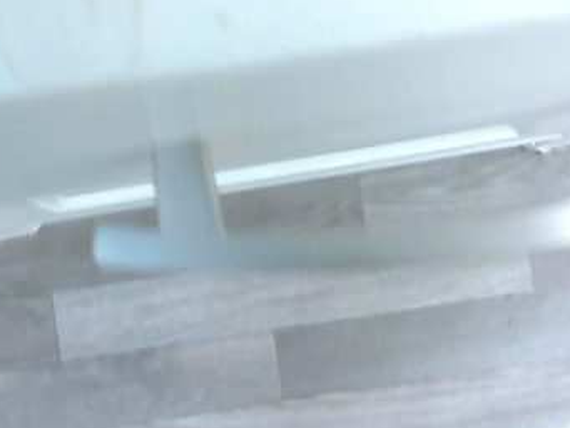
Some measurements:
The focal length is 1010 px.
Operator: Could you estimate how far the surface at column 154, row 340 is from the camera? In cm, please. Leave out the unit.
Robot: 93.5
Operator: distance the surface at column 32, row 382 and the surface at column 164, row 295
In cm, please. Leave out the unit.
Robot: 14.3
Operator: What's the camera depth reading for the surface at column 243, row 346? In cm, please. Leave out the unit.
Robot: 93.9
Operator: Guess how far the surface at column 517, row 151 is from the lens. In cm, please. Leave out the unit.
Robot: 95.5
Operator: Estimate how far the surface at column 154, row 340 lies from the surface at column 211, row 408 in the physical scene. In cm, please. Leave out the unit.
Robot: 8.2
